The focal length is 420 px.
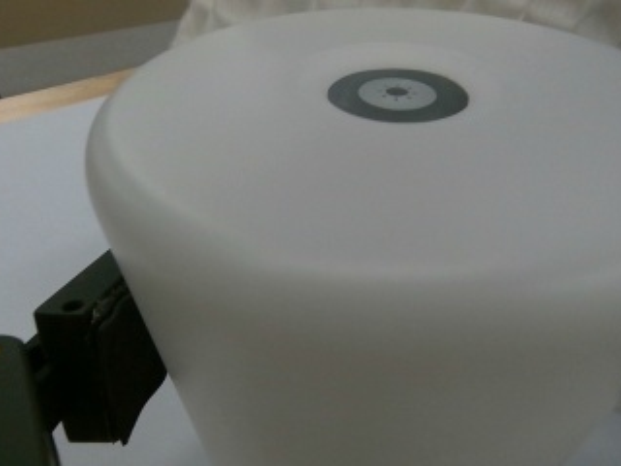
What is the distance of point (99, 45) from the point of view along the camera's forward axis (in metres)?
1.471

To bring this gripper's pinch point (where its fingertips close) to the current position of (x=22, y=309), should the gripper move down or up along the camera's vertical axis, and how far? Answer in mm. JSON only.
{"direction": "down", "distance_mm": 29}

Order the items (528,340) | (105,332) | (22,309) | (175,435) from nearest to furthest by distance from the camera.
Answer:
1. (528,340)
2. (105,332)
3. (175,435)
4. (22,309)

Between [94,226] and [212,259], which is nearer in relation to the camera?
[212,259]

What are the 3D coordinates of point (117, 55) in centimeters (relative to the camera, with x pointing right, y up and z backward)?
(-68.9, 63.6, -152.9)

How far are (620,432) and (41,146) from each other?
14.78 inches

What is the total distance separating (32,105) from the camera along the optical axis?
15.18 inches

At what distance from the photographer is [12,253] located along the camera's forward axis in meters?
0.229

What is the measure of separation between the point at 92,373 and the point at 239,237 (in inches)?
1.76

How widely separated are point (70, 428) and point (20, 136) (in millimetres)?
307

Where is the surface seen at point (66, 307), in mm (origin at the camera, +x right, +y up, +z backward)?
(-40, -12, -71)

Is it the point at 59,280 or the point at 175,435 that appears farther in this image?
the point at 59,280

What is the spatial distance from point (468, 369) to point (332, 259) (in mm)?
19

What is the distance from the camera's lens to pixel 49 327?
0.069 meters

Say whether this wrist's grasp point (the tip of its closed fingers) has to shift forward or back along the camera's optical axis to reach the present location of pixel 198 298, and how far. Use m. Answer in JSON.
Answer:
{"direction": "back", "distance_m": 0.065}

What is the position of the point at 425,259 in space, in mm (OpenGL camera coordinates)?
(12, -3, -43)

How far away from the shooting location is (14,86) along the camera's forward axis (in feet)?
4.520

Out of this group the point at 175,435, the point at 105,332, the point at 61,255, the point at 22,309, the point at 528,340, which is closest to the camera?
the point at 528,340

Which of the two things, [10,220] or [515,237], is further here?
[10,220]

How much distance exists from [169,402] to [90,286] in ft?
0.382

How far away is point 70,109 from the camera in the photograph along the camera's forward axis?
34.6cm

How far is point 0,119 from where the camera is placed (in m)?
0.356

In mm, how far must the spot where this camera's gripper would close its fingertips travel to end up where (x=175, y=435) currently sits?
108

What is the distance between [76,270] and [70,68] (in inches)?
60.07

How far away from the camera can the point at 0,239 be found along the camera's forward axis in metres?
0.235

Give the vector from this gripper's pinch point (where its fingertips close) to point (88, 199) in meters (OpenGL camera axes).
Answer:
(-0.151, 0.028, -0.151)

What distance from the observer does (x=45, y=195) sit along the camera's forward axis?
10.41 inches
